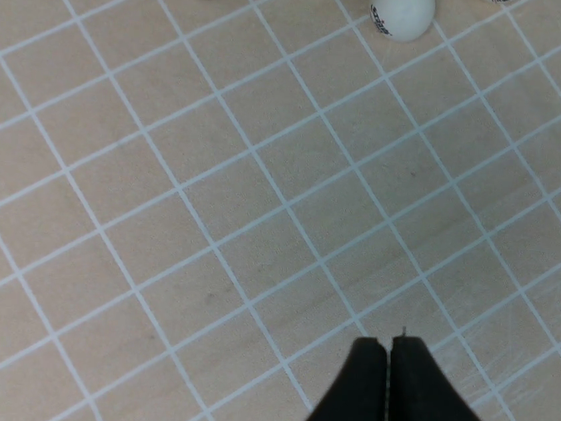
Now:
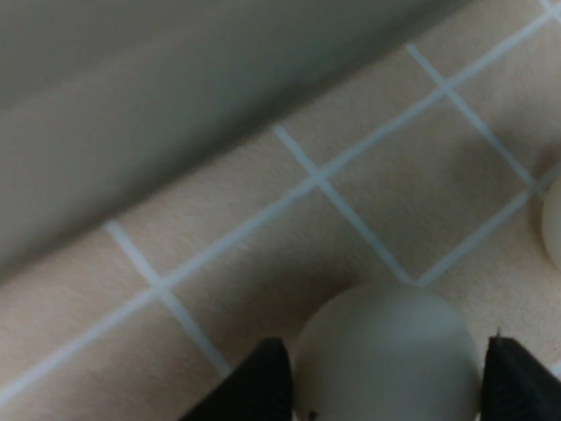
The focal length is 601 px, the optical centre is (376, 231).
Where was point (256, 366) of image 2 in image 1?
on the gripper
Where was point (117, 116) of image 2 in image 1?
out of view
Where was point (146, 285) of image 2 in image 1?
out of view
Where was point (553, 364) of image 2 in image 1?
[464, 29]
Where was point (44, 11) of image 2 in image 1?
out of view
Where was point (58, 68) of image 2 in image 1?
out of view
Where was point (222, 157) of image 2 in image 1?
out of view
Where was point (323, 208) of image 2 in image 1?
out of view
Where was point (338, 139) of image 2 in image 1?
out of view
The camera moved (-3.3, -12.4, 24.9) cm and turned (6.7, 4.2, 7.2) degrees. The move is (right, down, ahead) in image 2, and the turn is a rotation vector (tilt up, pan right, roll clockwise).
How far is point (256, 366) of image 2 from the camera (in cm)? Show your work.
Match in image 1: it moves with the camera, so can't triangulate
Depth ≈ 9.9 cm
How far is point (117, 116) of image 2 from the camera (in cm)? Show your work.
Match in image 1: out of view, so can't triangulate
Depth ≈ 15.6 cm
